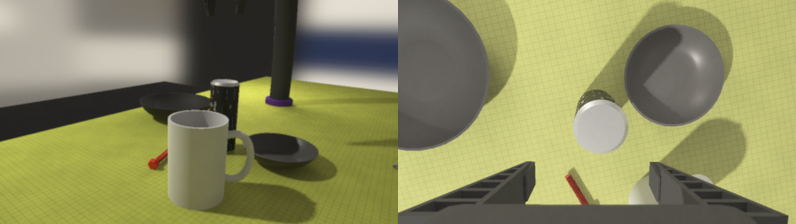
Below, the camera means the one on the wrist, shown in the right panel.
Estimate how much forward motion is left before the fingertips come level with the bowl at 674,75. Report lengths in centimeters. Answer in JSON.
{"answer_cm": 24.7}
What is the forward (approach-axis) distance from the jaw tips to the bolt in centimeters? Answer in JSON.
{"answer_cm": 23.5}
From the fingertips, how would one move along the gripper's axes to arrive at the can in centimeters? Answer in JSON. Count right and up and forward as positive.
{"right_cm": 0.7, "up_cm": 0.6, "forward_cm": 11.4}
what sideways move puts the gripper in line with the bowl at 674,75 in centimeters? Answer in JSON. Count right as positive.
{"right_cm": 11.1}
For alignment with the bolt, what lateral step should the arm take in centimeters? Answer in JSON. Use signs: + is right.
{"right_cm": -2.3}
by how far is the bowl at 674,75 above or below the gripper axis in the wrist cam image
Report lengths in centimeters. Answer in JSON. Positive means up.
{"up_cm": 4.5}
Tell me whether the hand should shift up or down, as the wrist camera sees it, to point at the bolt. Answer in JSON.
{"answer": "down"}
